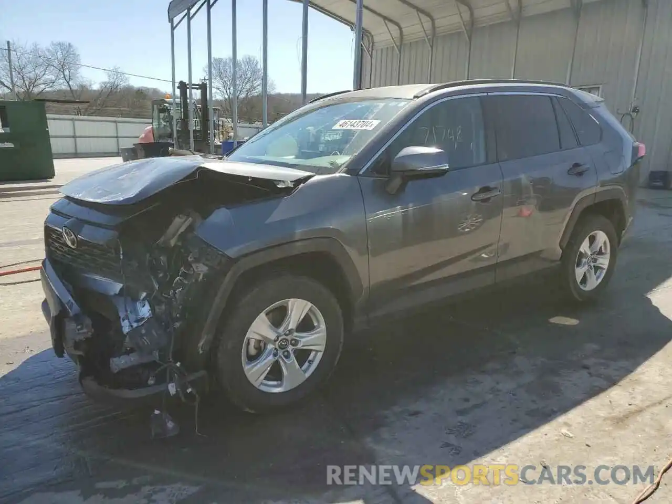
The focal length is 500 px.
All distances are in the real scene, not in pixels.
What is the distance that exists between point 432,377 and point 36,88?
6771 centimetres

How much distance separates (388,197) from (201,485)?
1854mm

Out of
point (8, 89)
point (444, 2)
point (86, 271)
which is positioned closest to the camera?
point (86, 271)

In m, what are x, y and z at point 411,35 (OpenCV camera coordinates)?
(2.80, -7.97, 18.52)

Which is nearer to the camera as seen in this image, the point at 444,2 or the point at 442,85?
the point at 442,85

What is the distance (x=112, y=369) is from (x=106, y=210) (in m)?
0.85

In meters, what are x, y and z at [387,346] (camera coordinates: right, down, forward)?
(0.39, 0.72, 3.80)

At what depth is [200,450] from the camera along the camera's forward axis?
259cm

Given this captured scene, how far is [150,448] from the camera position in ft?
8.55

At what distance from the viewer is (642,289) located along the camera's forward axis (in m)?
5.09

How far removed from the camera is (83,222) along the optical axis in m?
2.82

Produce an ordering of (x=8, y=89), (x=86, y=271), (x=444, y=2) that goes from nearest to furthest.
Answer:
(x=86, y=271), (x=444, y=2), (x=8, y=89)

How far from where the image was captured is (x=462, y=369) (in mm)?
3449

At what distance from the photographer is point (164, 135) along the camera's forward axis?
24.2 m

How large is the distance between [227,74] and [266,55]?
127 feet

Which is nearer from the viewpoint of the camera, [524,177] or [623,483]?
[623,483]

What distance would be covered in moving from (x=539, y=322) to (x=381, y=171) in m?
2.17

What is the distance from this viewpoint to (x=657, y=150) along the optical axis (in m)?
12.8

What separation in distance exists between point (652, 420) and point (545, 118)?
239 cm

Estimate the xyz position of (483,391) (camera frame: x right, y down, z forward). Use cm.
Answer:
(93, 88, 317)

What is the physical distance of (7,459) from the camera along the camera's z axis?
2.51 metres

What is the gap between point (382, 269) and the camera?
3.07 m

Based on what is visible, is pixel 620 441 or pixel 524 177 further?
pixel 524 177
